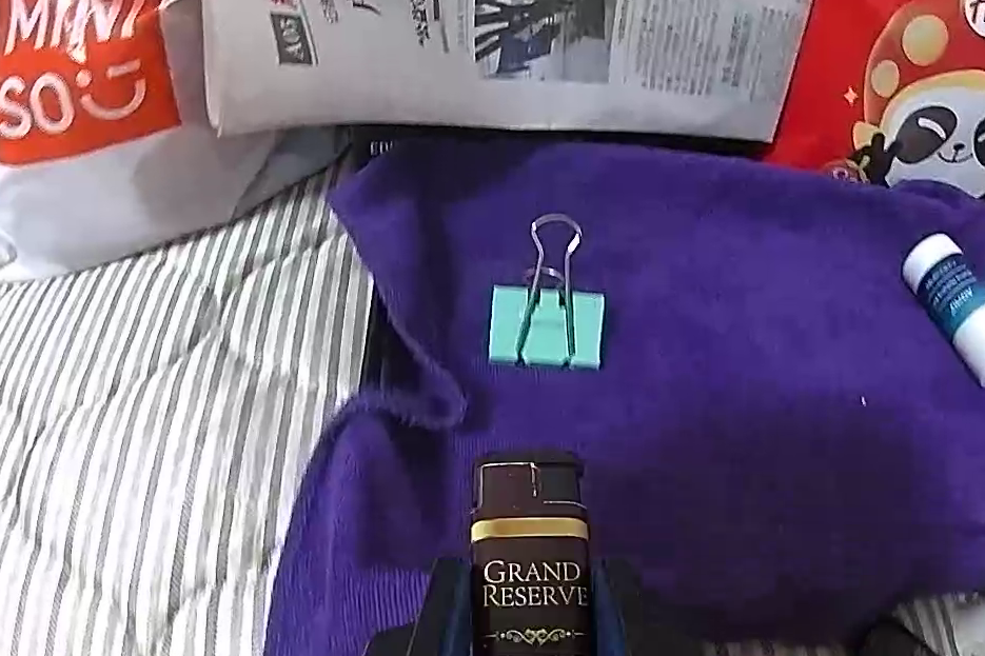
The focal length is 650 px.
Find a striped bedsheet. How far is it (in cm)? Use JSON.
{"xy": [98, 454], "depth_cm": 20.5}
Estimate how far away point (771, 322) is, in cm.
27.0
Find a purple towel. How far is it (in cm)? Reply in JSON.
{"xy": [794, 459], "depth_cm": 22.7}
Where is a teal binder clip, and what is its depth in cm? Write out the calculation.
Location: (543, 321)
Endpoints: (494, 286), (595, 293)
Size in pixels = sqrt((595 - 494)^2 + (293 - 286)^2) = 101 px
Real size ≈ 3.7 cm
Distance from the camera = focal length * real size / size in pixels = 650 * 3.7 / 101 = 23.8 cm
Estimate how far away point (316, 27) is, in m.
0.174
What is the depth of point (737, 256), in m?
0.293
